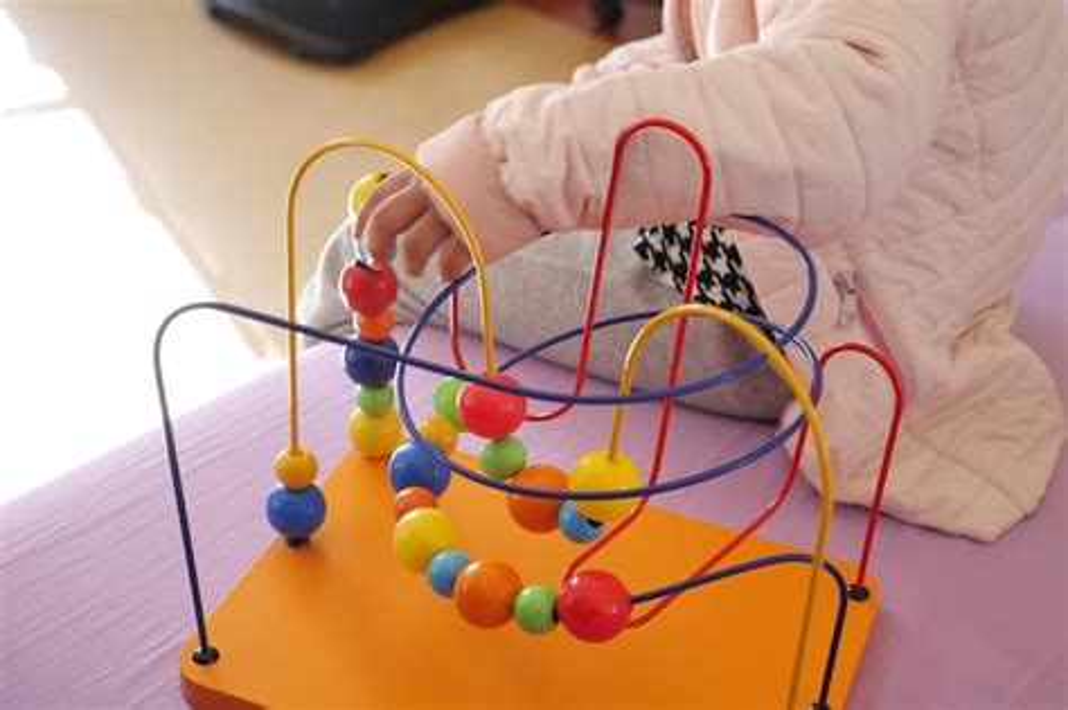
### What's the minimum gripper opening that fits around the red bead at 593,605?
25 mm

